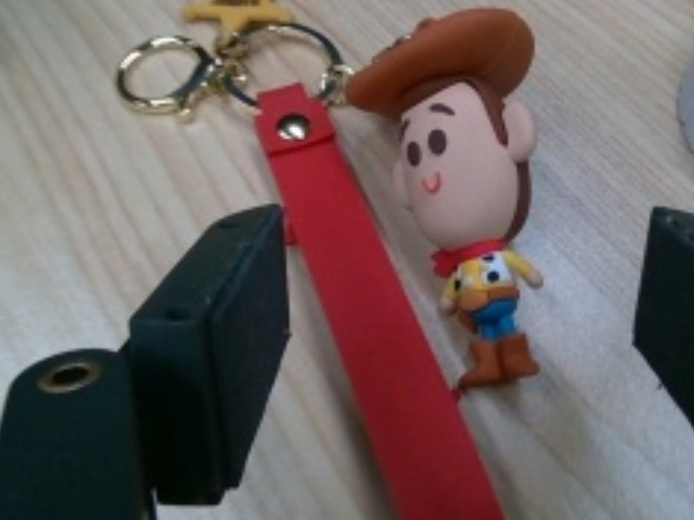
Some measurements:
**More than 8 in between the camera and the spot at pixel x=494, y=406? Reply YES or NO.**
NO

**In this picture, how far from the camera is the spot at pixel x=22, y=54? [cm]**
Around 17.2 cm

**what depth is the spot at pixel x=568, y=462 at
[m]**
Around 0.117 m

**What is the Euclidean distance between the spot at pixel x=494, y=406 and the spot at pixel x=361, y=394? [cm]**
Around 2.6 cm

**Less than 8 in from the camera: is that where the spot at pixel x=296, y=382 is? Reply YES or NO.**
YES

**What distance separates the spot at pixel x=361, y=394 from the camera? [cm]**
Around 11.9 cm

